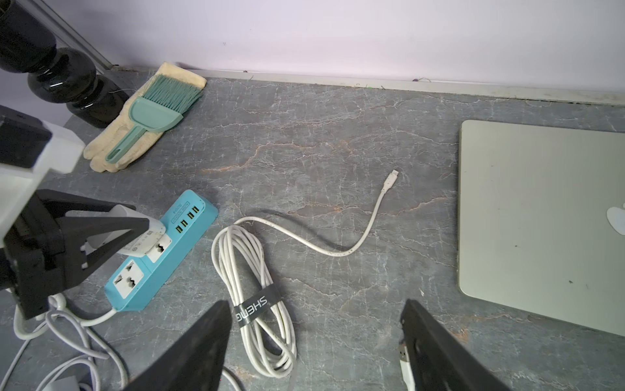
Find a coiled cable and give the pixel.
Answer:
(250, 271)

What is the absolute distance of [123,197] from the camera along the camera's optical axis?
373 millimetres

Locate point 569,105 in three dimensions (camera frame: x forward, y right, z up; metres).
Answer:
(0.292, 0.346, 0.108)

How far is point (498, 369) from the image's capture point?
0.678 ft

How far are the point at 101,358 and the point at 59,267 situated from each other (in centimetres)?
19.4

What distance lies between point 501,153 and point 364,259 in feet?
0.703

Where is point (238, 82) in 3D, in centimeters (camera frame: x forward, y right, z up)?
(42.7, -14.4, 20.0)

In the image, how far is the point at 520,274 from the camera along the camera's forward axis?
0.729 ft

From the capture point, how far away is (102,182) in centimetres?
39.6

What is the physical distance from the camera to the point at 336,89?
0.376 metres

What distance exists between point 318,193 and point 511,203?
0.228 m

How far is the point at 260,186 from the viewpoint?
0.331m

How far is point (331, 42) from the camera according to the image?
1.140 feet

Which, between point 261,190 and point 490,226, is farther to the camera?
point 261,190

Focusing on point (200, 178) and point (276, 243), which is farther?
point (200, 178)

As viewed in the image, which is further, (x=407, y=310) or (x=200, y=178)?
(x=200, y=178)

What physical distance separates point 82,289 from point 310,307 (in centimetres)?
34.4

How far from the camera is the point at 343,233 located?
282 mm
